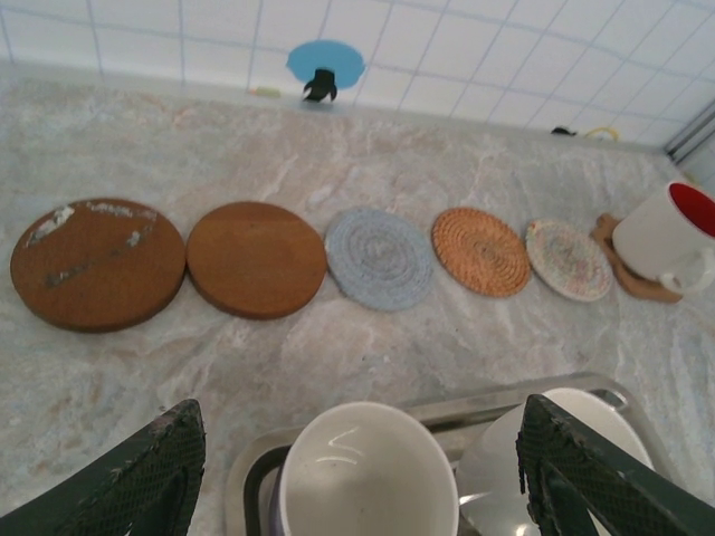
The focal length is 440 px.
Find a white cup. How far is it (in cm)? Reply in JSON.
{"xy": [664, 239], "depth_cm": 44.3}
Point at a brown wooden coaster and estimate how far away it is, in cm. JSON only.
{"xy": [97, 265], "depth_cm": 30.2}
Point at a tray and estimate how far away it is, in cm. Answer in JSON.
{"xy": [455, 421], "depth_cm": 32.6}
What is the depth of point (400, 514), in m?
0.253
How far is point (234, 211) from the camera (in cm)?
36.4
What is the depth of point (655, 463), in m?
0.354
